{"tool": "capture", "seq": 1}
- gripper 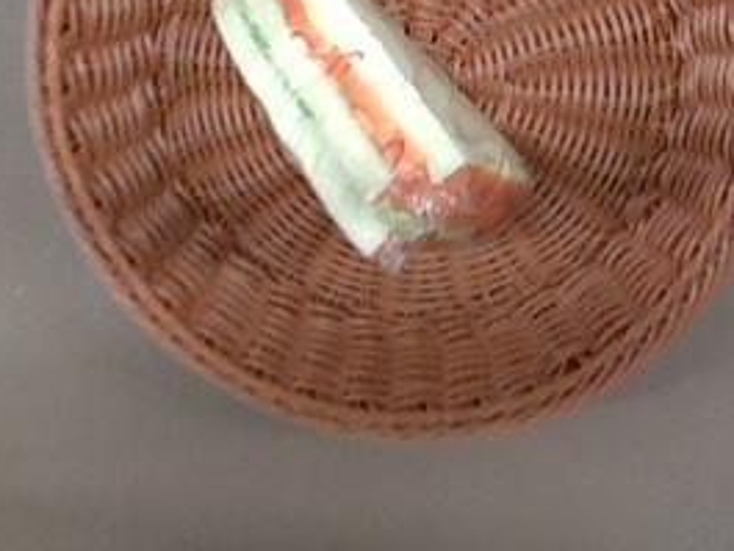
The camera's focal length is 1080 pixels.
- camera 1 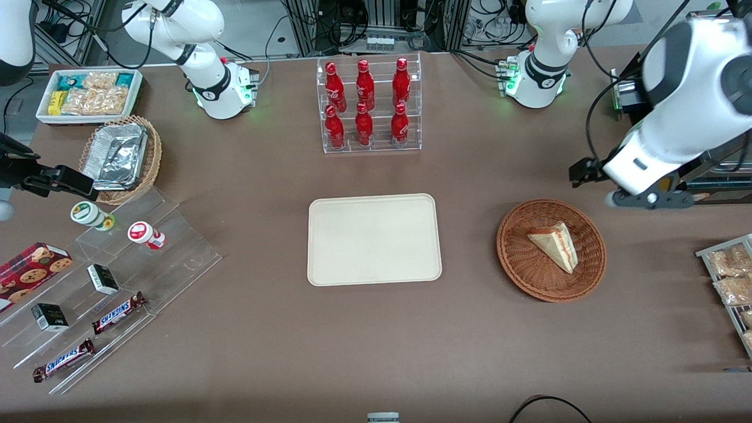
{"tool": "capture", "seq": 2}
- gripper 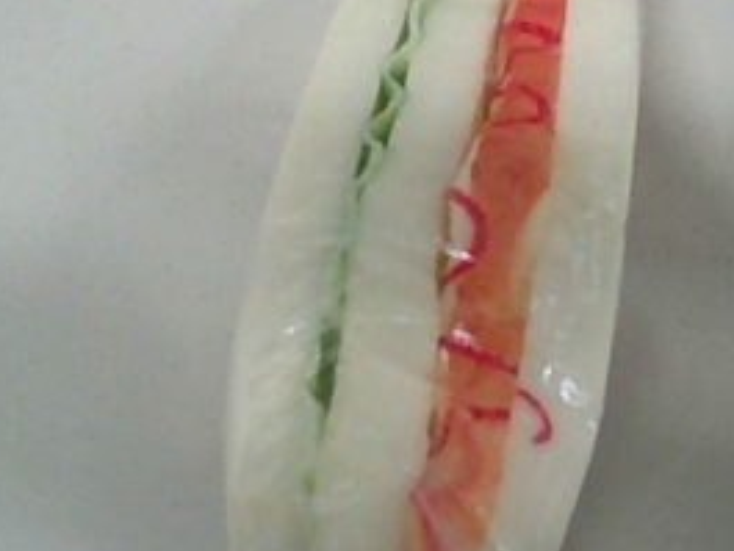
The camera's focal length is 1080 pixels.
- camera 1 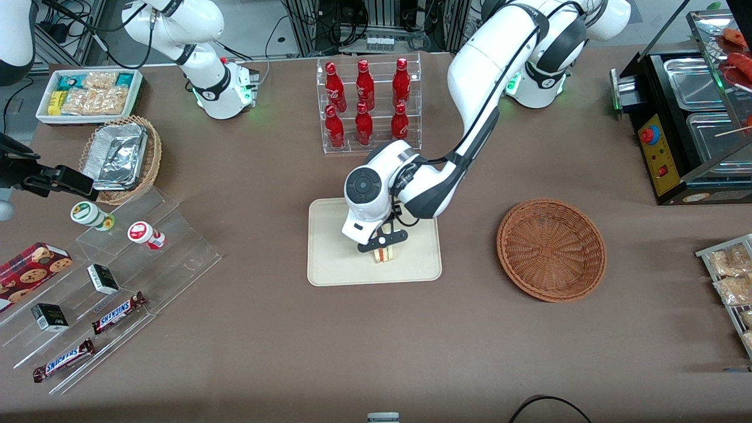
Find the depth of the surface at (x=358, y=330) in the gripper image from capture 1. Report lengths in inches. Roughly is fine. 19 inches
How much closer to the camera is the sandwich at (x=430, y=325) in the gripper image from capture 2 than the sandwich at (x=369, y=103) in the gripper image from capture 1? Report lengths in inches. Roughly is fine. 9 inches
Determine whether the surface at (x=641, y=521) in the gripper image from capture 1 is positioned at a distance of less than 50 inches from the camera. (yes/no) Yes
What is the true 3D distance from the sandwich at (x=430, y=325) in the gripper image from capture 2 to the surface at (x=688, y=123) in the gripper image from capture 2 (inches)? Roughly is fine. 3 inches
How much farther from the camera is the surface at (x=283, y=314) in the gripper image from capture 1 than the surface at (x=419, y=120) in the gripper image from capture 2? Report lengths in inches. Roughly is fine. 13 inches
